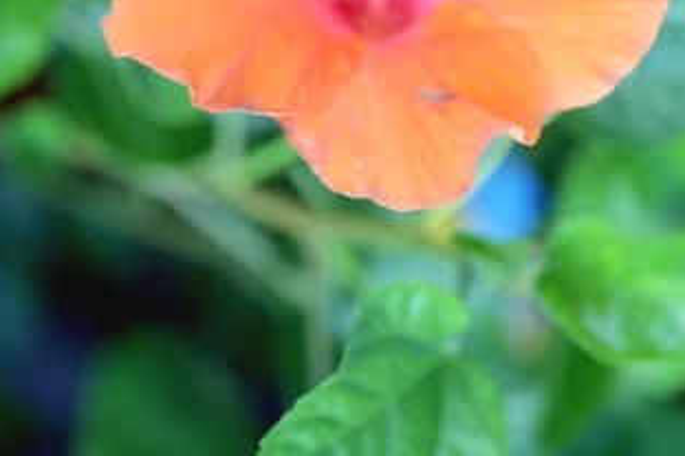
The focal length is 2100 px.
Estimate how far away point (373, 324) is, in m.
0.396
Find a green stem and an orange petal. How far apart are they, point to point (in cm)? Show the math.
Green stem: at (287, 212), depth ≈ 48.2 cm
Orange petal: at (423, 111), depth ≈ 37.8 cm
Gap across the image ≈ 4.1 cm
Depth gap = 48.2 - 37.8 = 10.4 cm
Distance = sqrt(gap across the image^2 + depth gap^2) = sqrt(4.1^2 + 10.4^2) = 11.2 cm
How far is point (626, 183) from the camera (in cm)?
52.1
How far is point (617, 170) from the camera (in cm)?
51.7
